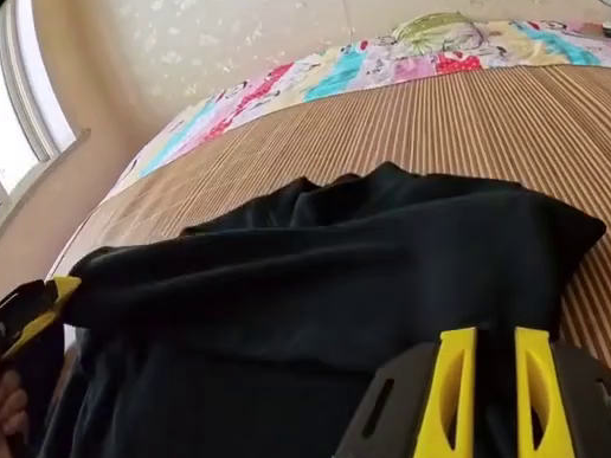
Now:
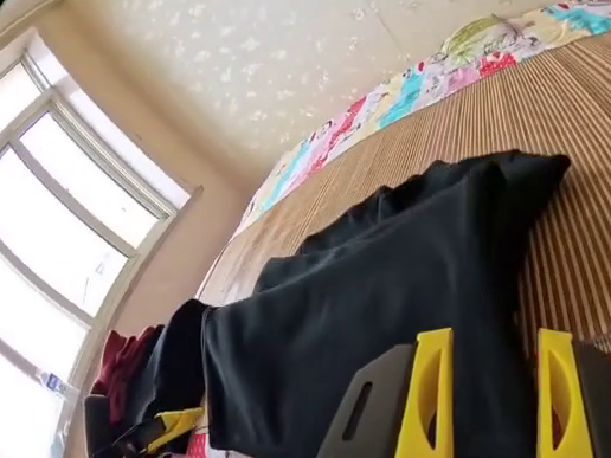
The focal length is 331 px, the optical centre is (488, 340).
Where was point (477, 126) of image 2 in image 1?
[440, 132]
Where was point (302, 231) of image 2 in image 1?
[181, 214]
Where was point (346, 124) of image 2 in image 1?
[262, 89]
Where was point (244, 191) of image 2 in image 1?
[132, 144]
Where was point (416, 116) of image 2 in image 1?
[350, 98]
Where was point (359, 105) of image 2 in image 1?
[283, 71]
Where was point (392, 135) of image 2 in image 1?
[317, 114]
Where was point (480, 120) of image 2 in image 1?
[443, 125]
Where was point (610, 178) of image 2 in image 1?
out of view
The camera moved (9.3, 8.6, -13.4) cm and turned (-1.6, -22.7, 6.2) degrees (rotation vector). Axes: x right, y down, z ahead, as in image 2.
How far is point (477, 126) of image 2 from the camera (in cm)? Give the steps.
In image 1: (440, 132)
Lens distortion: too large to triangulate
Depth by eye ≈ 61.1 cm
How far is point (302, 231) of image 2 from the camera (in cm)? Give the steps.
In image 1: (181, 214)
Lens distortion: too large to triangulate
Depth by eye ≈ 75.4 cm
